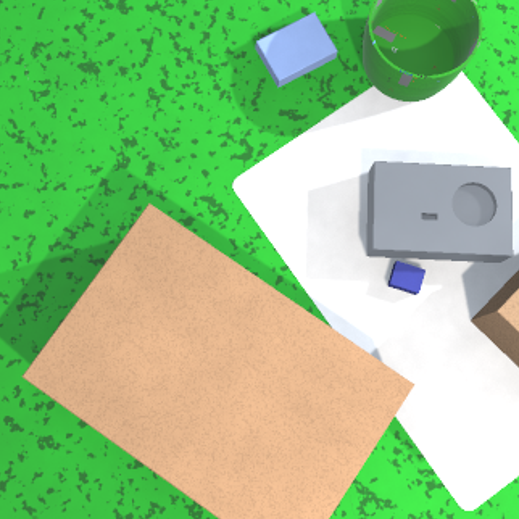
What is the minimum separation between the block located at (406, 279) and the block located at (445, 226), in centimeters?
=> About 0.5 cm
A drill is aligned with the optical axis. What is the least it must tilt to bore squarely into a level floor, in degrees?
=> About 10 deg
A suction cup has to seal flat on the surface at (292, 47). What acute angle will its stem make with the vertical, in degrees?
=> About 0 deg
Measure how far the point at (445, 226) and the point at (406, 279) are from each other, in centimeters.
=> About 5.5 cm
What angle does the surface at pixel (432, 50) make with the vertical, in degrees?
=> About 90 deg
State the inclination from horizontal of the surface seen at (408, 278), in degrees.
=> About 1 deg
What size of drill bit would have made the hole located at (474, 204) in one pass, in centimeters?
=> About 3.8 cm
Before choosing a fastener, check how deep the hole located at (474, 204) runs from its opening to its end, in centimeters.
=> About 0.8 cm
